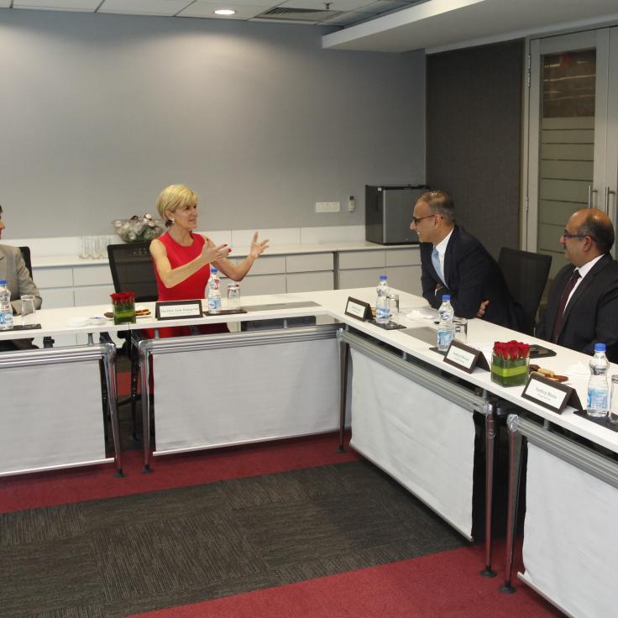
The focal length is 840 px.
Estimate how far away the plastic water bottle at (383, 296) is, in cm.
399.6
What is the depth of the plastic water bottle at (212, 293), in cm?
424.2
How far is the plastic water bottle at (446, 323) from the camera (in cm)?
349.0
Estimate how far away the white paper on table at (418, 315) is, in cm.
416.8
